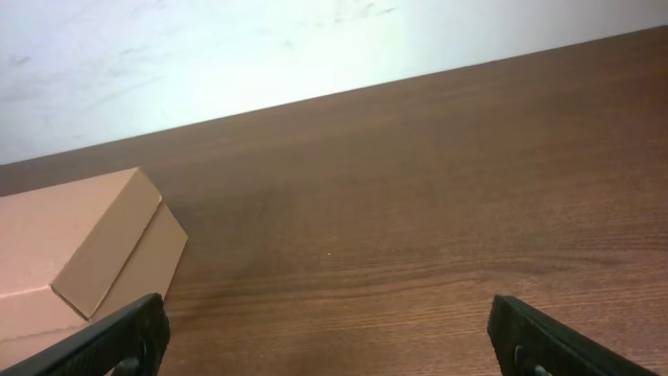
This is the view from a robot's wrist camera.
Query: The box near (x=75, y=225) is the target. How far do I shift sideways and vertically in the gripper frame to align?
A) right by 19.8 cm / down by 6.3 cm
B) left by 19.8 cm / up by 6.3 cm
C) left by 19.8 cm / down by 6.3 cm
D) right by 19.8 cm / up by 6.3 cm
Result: C
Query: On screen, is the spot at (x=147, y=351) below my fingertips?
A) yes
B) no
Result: A
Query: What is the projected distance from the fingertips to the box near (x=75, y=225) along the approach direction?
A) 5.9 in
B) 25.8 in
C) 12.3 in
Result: A
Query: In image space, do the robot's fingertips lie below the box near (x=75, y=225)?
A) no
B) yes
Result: B
